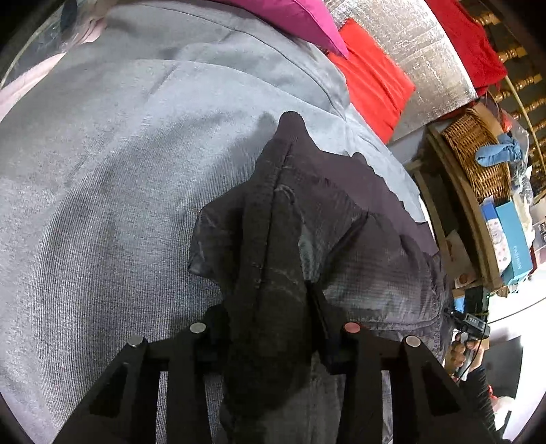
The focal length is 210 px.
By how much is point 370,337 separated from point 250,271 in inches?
2.43

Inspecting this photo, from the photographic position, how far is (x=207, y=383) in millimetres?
87

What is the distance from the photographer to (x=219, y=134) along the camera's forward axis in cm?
17.8

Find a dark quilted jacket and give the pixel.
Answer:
(358, 246)

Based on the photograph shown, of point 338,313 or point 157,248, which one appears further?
point 157,248

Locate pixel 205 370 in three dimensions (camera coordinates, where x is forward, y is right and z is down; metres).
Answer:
(0.066, -0.026, 0.052)

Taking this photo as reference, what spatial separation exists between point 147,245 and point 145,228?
11mm

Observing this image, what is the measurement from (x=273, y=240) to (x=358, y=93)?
634mm

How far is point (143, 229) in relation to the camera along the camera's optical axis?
108mm

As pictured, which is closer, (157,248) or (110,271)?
(110,271)

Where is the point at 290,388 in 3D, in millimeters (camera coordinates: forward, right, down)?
(76, 8, 70)

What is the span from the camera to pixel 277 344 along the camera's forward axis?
82 millimetres

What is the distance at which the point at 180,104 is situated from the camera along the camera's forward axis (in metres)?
0.162

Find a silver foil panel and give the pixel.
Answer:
(410, 41)

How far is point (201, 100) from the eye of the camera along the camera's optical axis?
17.9cm

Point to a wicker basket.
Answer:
[463, 140]

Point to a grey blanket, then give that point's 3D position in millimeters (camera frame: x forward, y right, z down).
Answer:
(119, 205), at (103, -94, -18)

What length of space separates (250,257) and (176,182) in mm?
82

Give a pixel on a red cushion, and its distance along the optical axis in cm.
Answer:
[372,79], 49.1 cm

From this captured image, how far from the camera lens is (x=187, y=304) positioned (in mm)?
110

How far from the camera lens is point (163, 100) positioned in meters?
0.152

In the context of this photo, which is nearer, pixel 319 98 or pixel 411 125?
pixel 319 98
